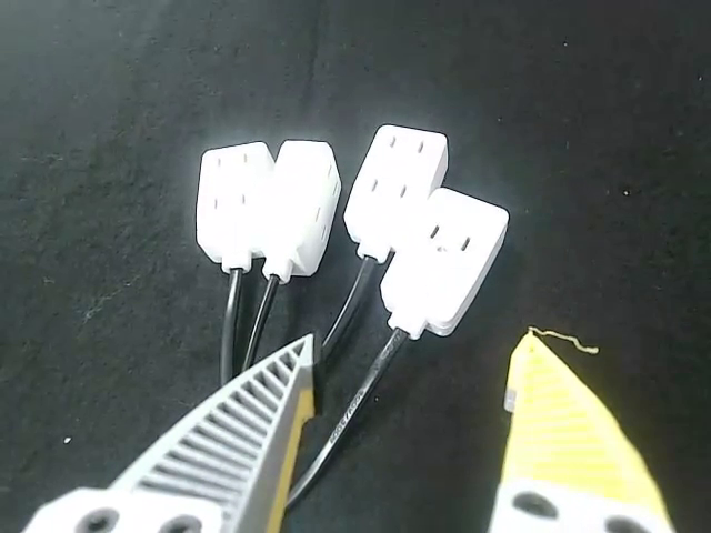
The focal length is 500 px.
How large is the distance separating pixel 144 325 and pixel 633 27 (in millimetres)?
265

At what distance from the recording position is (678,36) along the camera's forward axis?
0.776ft

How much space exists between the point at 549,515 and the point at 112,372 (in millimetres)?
178

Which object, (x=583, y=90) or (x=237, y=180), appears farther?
(x=583, y=90)

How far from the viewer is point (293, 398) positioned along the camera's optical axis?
0.344 feet

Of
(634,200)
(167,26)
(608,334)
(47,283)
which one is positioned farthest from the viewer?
(167,26)

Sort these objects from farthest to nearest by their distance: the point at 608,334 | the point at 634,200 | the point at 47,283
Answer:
1. the point at 47,283
2. the point at 634,200
3. the point at 608,334

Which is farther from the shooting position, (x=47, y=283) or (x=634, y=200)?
(x=47, y=283)

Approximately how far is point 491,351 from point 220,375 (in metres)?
0.100

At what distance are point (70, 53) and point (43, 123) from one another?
0.188ft

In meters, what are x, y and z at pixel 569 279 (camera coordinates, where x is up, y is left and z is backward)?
(-0.007, -0.084, -0.189)

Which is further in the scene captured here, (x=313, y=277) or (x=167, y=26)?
(x=167, y=26)

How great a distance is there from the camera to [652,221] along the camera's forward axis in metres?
0.194

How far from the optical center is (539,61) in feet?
0.797

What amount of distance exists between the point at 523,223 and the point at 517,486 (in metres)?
0.143

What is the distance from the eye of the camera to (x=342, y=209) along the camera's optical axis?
8.71 inches

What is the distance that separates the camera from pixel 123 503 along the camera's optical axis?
73 millimetres

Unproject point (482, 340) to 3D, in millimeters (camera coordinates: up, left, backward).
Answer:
(-29, -51, -183)

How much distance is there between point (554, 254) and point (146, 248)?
0.174 metres

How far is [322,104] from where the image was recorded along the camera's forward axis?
0.254 metres

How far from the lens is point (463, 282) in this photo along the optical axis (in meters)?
0.176

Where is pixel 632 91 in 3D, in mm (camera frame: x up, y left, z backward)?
(75, -128, -225)

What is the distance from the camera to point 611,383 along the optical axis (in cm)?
16.9
